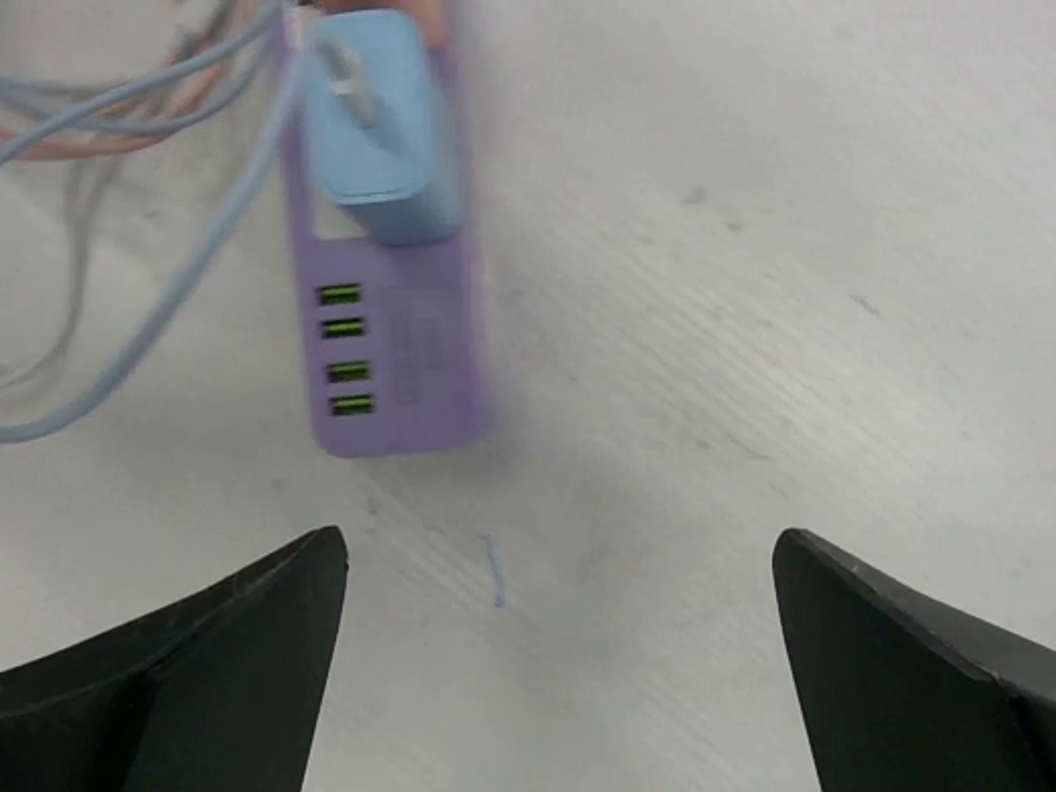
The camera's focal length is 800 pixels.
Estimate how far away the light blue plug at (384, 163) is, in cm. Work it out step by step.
Actual size ≈ 5.5 cm
Opposite edges: (364, 13), (395, 246)
Size in the image = √((395 - 364)² + (246 - 13)²) = 235 px
Depth = focal length · actual size / size in the image = 800 · 5.5 / 235 = 18.7 cm
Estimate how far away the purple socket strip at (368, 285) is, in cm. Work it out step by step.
Actual size ≈ 4.9 cm
Opposite edges: (298, 291), (474, 276)
Size in the image = √((474 - 298)² + (291 - 276)²) = 177 px
Depth = focal length · actual size / size in the image = 800 · 4.9 / 177 = 22.1 cm
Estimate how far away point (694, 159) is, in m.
0.244
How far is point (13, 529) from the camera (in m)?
0.261
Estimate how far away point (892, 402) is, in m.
0.248
